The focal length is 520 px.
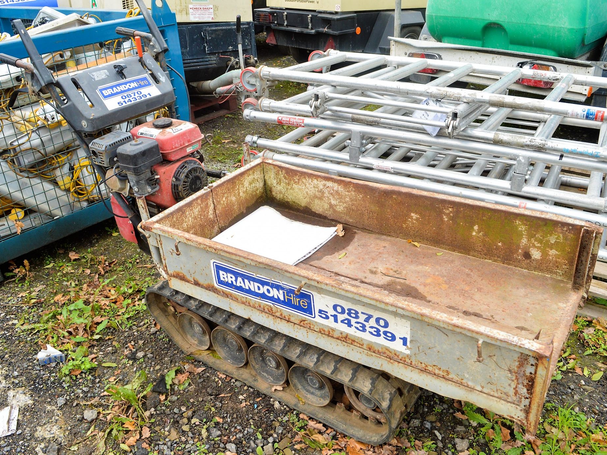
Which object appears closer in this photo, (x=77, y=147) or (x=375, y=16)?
(x=77, y=147)

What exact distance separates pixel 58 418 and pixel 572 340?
10.7 feet

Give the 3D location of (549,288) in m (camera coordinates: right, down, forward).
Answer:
(1.36, 0.34, 2.89)

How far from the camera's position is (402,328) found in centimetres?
228

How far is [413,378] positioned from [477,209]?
1.15 metres

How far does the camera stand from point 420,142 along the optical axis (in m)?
3.33

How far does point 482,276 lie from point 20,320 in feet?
10.7

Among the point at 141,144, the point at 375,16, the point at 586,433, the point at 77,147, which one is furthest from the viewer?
the point at 375,16

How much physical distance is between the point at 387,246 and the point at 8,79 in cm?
344

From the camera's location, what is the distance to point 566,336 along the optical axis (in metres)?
2.21

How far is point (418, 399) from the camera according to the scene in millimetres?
3013

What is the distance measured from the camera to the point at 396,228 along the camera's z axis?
3.41m

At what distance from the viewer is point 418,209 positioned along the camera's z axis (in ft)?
10.7

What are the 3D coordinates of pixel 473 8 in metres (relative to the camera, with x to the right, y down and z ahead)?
(1.66, -2.14, 5.12)

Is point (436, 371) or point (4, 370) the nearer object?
point (436, 371)

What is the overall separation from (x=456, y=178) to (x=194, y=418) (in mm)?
2166

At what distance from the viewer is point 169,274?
3083 mm

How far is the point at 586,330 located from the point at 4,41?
15.6 ft

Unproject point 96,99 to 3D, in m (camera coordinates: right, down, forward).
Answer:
(-1.37, -0.85, 3.49)

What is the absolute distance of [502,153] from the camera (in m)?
3.13

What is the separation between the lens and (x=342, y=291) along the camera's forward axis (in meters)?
2.33

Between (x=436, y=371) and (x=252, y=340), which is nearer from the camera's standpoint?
(x=436, y=371)

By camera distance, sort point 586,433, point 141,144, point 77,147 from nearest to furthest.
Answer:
point 586,433 < point 141,144 < point 77,147
